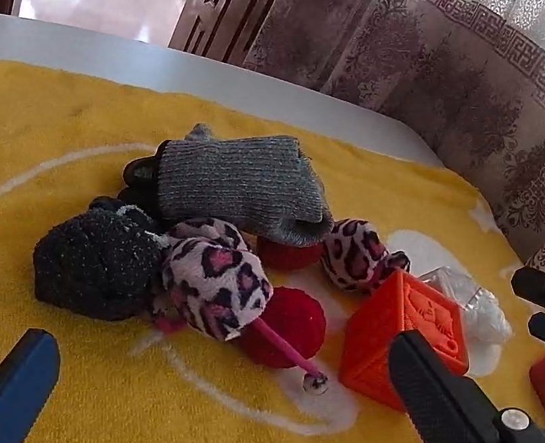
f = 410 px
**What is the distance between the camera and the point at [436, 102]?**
24.6 inches

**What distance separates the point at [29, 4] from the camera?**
76.3 inches

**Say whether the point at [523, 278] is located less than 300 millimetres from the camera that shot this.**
Yes

